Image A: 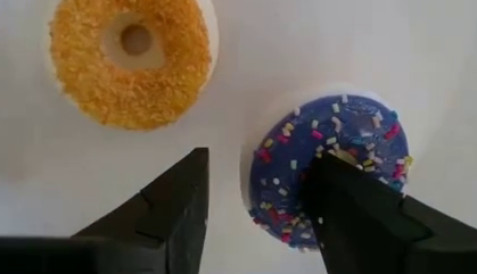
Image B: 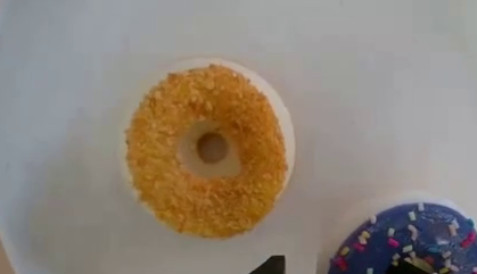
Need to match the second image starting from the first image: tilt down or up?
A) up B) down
A)
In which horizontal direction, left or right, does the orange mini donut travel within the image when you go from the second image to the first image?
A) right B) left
B)
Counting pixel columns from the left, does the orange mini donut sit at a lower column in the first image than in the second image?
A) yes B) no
A)
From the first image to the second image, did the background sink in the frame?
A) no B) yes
B)
